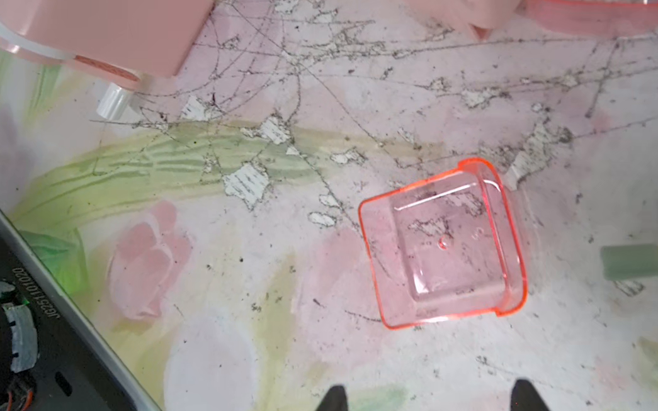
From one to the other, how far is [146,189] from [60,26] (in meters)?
0.095

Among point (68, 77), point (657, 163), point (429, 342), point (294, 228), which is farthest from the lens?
point (68, 77)

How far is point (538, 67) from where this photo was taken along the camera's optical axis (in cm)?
16.7

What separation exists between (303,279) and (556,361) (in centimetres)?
12.4

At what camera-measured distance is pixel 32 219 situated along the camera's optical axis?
0.321 metres

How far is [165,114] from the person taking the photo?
0.269m

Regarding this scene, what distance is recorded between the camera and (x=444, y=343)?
19.1 cm

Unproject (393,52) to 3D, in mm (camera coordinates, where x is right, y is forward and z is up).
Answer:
(32, 200, 70)

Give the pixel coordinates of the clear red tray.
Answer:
(443, 242)

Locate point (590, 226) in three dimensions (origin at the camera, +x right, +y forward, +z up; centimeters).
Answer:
(10.9, 15.8, -0.9)

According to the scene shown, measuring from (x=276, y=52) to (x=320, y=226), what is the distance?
0.296 feet

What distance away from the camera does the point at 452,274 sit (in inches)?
7.40

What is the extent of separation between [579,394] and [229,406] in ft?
0.576

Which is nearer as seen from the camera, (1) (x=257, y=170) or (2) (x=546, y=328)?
(2) (x=546, y=328)

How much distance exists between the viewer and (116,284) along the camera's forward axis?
0.941 feet

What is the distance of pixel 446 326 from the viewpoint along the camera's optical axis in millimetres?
190

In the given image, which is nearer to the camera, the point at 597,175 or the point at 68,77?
the point at 597,175

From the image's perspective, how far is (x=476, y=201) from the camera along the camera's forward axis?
0.596 ft
